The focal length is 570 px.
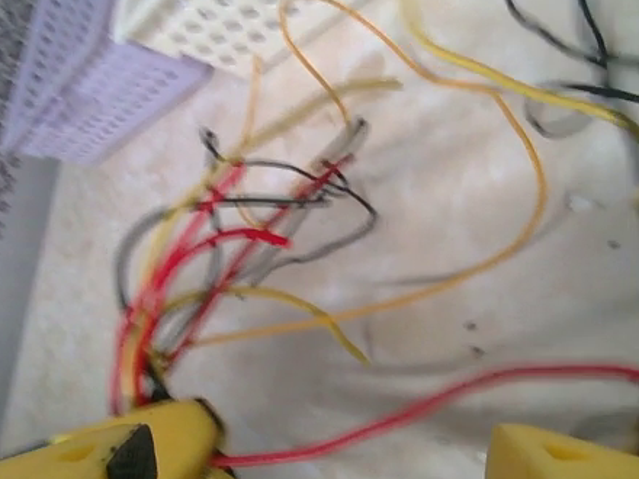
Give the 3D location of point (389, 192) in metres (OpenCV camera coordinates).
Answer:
(0.028, -0.019, 0.230)

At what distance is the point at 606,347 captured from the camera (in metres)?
0.152

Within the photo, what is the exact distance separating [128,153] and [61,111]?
0.232 feet

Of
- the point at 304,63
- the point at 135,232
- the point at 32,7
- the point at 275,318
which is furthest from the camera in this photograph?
the point at 32,7

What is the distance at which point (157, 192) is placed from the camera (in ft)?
1.381

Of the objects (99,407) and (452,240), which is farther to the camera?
(99,407)

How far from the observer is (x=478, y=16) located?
0.712ft

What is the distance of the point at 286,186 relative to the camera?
0.946ft

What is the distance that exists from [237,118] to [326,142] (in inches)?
3.89

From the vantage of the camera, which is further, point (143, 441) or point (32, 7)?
point (32, 7)

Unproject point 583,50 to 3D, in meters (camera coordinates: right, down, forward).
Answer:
(0.083, -0.060, 0.179)

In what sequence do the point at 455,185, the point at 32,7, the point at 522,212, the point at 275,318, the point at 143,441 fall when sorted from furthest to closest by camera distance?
the point at 32,7 > the point at 275,318 > the point at 455,185 > the point at 522,212 > the point at 143,441

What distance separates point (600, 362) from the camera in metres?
0.152

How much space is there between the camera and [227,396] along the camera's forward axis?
0.930 ft

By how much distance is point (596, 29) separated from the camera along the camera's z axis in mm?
177

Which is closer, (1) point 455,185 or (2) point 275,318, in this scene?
(1) point 455,185

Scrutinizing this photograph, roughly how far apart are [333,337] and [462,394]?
6.7cm

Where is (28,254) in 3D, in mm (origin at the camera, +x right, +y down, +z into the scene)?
(-358, 19, 697)

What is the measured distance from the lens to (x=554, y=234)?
0.562 feet

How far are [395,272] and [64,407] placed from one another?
36.0cm

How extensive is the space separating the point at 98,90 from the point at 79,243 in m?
0.188

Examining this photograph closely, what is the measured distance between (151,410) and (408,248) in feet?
0.352

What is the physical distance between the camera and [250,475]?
253mm
